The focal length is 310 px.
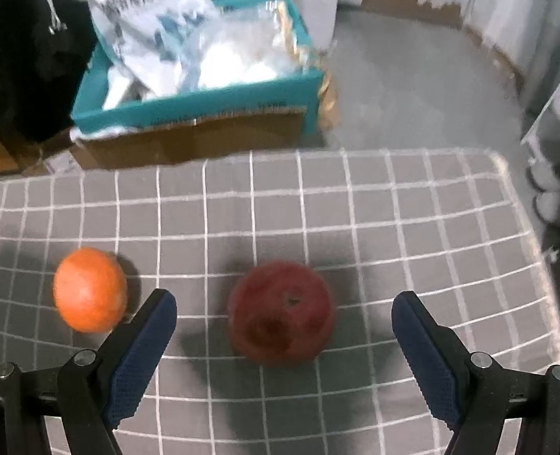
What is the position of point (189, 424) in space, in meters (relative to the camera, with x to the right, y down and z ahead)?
(-0.067, 0.147, 0.192)

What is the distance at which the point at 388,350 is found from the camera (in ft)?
0.709

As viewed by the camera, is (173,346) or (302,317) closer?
(302,317)

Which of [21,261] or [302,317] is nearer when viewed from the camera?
[302,317]

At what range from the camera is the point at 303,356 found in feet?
0.578

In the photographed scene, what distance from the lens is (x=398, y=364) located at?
8.27 inches

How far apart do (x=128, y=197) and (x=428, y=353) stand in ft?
0.837

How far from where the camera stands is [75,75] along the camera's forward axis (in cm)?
46.1

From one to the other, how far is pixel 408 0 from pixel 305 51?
1.343m

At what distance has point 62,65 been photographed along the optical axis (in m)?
0.423

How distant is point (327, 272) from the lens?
0.803ft

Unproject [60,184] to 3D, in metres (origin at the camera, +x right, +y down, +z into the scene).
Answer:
(-0.218, -0.040, 0.253)

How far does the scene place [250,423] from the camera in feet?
0.636

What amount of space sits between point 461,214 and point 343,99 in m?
0.735

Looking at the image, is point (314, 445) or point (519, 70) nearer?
point (314, 445)

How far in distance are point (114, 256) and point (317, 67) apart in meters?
0.320

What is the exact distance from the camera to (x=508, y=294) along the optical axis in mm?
210

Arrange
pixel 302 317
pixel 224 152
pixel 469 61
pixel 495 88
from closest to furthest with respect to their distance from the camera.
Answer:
pixel 302 317 < pixel 224 152 < pixel 495 88 < pixel 469 61

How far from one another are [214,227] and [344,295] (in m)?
0.118

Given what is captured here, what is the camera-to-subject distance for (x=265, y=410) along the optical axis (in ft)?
0.653

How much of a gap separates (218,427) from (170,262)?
0.137m

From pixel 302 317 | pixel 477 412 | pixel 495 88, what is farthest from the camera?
pixel 495 88

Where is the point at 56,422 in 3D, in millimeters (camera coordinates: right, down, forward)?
(-189, 168, 175)
